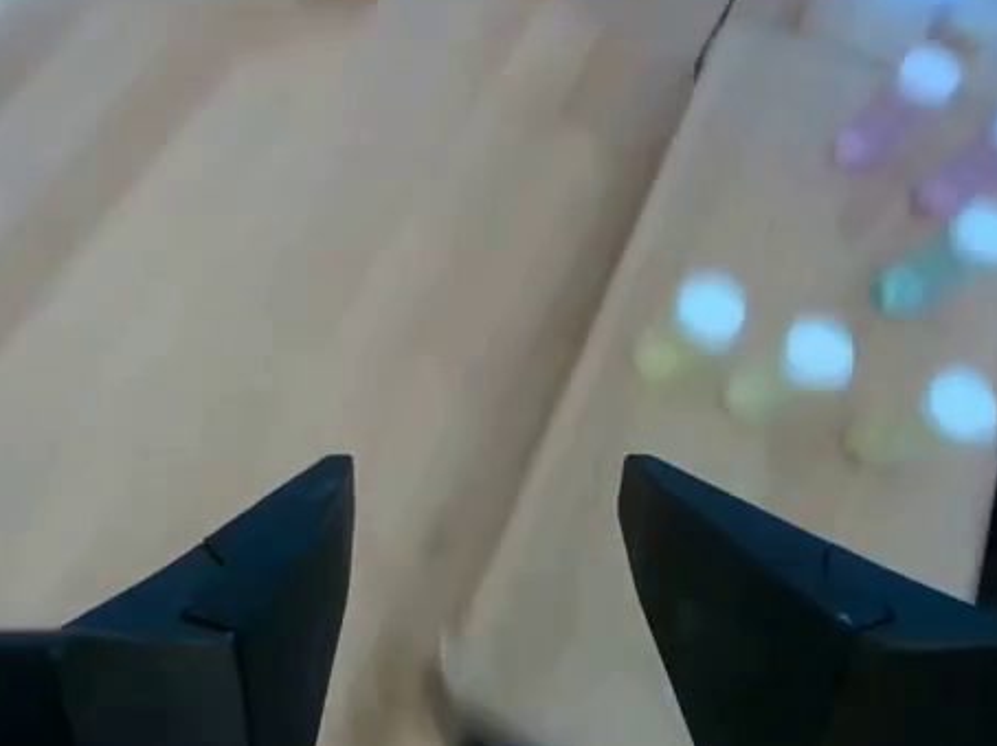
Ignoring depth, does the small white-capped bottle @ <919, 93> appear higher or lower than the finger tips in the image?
In the image, the small white-capped bottle @ <919, 93> appears higher than the finger tips.
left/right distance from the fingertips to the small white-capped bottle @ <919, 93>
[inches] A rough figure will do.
Estimate: 9 inches right.
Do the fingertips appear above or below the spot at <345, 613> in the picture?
In the picture, the fingertips are above the spot at <345, 613>.
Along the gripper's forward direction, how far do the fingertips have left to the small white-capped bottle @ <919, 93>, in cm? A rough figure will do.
I'd say 25 centimeters.
